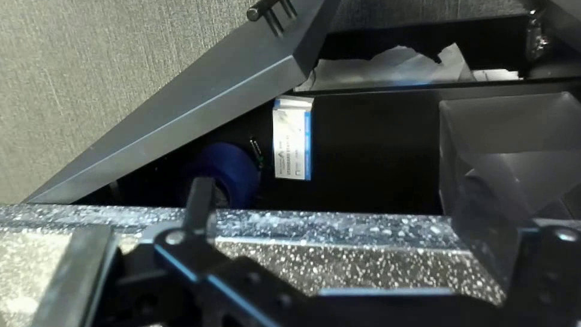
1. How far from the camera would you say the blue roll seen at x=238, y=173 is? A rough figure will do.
Approximately 66 cm.
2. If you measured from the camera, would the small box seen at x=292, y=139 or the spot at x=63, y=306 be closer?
It's the spot at x=63, y=306.
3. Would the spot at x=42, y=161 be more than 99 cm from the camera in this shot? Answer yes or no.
Yes
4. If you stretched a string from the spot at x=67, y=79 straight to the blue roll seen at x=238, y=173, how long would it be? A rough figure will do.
Estimated: 92 cm.
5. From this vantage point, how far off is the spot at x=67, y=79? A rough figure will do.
About 130 cm.
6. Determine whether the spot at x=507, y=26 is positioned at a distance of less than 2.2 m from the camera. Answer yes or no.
Yes
